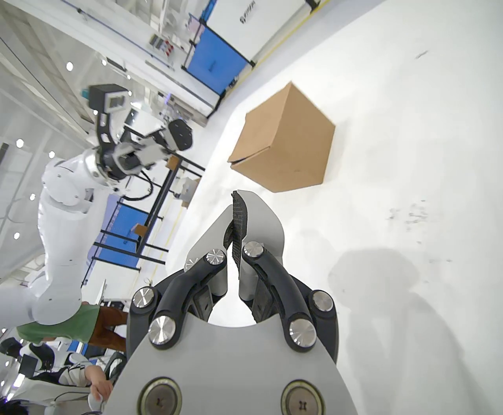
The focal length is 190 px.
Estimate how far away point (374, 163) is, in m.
0.164
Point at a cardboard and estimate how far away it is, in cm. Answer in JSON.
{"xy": [283, 144], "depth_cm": 17.9}
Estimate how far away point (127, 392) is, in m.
0.044
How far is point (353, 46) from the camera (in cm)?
24.6
